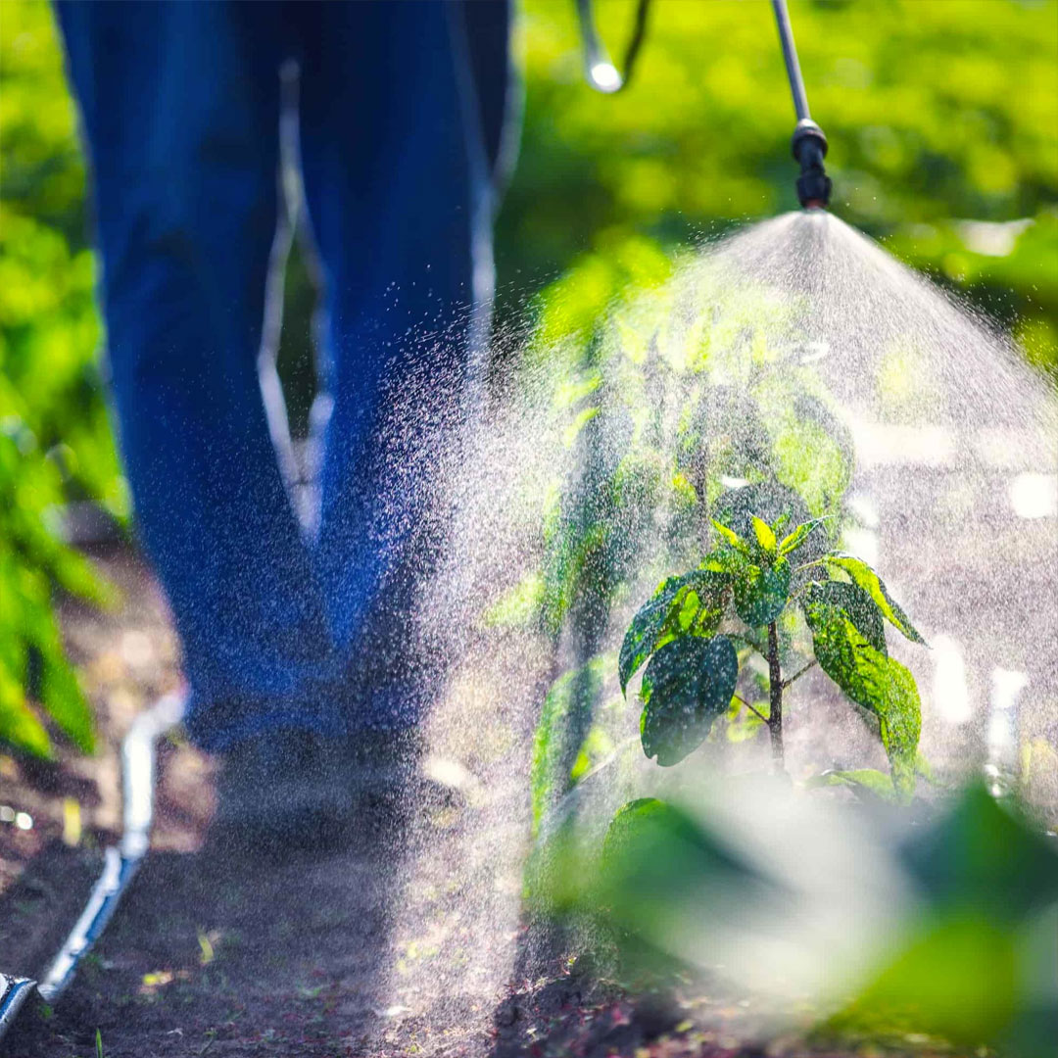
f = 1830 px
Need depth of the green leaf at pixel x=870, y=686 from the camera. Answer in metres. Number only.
0.940
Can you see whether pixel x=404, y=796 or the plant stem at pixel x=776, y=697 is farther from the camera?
pixel x=404, y=796
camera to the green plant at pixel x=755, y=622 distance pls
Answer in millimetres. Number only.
927
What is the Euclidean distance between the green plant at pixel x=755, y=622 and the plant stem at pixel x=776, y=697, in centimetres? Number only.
8.8
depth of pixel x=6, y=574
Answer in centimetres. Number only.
149.4
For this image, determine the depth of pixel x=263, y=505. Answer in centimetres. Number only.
143.6
